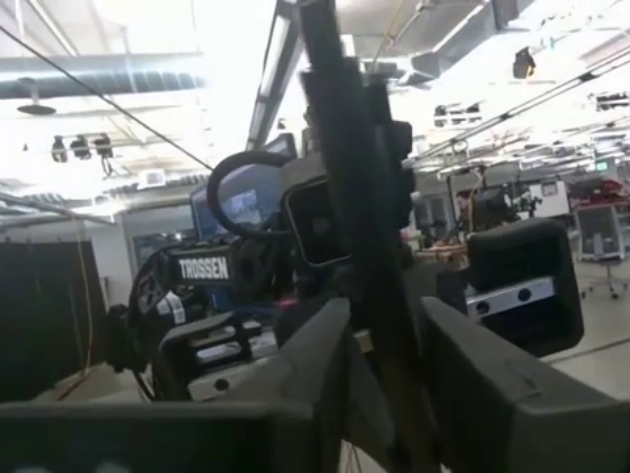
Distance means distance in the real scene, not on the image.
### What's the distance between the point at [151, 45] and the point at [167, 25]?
0.31 metres

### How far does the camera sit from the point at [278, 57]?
2.71 metres

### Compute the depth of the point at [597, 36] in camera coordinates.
4.42 metres

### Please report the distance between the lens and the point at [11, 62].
3.12 metres

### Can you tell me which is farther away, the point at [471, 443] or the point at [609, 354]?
The point at [609, 354]

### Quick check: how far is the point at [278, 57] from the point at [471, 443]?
2.90 metres

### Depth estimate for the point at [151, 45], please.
3.61 metres

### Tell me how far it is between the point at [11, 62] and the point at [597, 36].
5.47 metres

